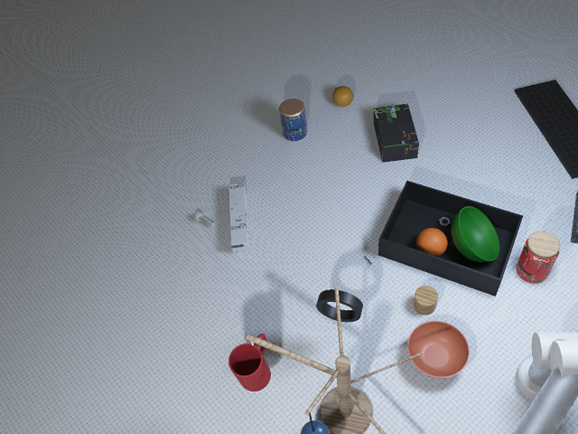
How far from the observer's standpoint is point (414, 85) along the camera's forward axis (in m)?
1.900

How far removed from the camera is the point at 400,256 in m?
1.508

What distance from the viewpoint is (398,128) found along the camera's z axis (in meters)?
1.713

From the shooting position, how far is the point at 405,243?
5.123ft

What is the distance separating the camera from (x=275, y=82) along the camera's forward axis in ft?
6.463

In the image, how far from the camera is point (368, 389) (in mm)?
1353

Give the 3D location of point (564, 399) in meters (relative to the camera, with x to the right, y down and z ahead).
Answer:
(0.471, 0.312, 1.039)

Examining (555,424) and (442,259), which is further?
(442,259)

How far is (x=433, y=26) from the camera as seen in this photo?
80.97 inches

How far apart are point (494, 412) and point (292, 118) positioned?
92.8 centimetres

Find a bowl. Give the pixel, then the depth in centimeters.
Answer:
[438, 349], 138.7 centimeters

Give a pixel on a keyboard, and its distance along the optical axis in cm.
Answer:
(554, 120), 174.1 cm

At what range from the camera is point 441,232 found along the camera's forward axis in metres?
1.491

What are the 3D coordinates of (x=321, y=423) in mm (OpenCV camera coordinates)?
(61, 391, 1150)

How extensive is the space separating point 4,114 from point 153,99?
503 mm

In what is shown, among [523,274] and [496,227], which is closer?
[523,274]

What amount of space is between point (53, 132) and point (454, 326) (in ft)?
4.467

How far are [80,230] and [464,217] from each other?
103.9 centimetres

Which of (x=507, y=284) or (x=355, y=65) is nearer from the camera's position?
(x=507, y=284)
